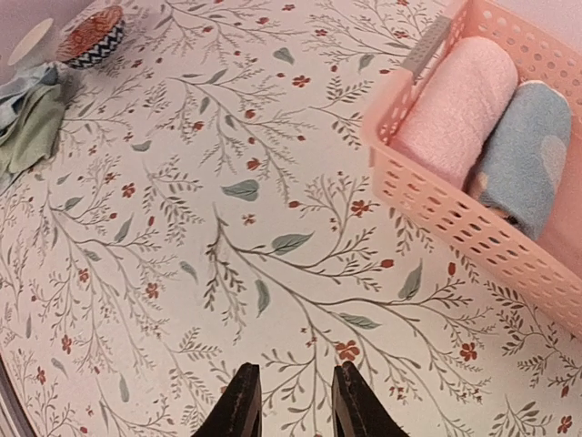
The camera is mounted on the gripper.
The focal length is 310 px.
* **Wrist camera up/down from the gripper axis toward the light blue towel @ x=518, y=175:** up
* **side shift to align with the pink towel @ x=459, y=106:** right by 0.113 meters
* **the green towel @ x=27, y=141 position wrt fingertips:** left by 0.360 meters / up by 0.050 meters / forward by 0.259 meters
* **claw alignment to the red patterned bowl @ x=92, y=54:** left by 0.263 meters / up by 0.148 meters
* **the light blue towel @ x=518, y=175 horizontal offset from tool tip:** right by 0.148 meters
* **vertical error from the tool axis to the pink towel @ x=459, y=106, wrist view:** up by 0.078 meters
